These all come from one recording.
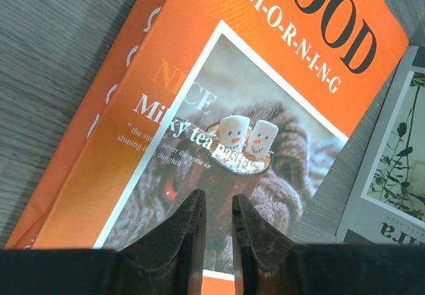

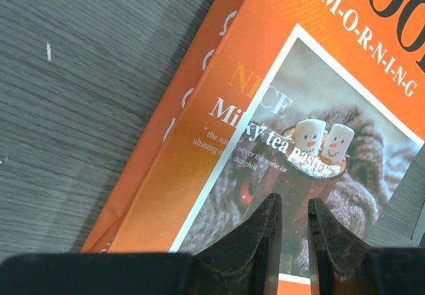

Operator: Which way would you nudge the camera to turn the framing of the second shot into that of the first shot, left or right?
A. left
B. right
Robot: B
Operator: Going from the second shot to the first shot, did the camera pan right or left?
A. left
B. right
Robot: B
